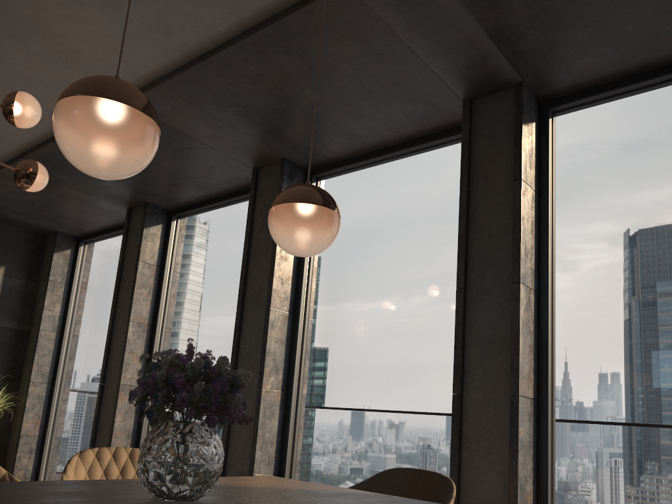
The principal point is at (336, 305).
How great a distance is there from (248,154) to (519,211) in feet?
7.47

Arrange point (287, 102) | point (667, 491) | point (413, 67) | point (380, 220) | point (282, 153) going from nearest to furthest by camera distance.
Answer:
point (667, 491) < point (413, 67) < point (287, 102) < point (380, 220) < point (282, 153)

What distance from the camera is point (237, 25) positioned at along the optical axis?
3.14m

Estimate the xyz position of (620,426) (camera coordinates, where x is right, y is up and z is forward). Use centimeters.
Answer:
(143, -61, 292)

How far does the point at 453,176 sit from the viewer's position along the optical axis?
387cm

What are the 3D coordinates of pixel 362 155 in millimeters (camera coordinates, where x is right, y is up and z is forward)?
(201, 1135, 4386)

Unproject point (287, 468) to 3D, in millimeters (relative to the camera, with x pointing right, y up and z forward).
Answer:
(-353, -1195, 4247)

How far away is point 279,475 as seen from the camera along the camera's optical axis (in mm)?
4250

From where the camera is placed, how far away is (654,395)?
2856 mm

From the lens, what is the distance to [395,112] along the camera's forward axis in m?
3.79

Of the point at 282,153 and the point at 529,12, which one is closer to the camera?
the point at 529,12

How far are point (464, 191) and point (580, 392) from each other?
1.31 metres

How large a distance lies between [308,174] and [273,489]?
103 cm

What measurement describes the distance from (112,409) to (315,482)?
2.40 m

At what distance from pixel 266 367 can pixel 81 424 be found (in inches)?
124

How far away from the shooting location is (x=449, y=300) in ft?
12.1

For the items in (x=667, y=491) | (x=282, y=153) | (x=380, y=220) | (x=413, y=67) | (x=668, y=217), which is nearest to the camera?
(x=667, y=491)

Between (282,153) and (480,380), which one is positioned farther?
(282,153)

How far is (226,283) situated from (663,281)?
3472mm

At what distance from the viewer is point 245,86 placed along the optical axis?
3620 mm

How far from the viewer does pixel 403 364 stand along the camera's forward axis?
382cm

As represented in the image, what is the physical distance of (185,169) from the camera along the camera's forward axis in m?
4.92
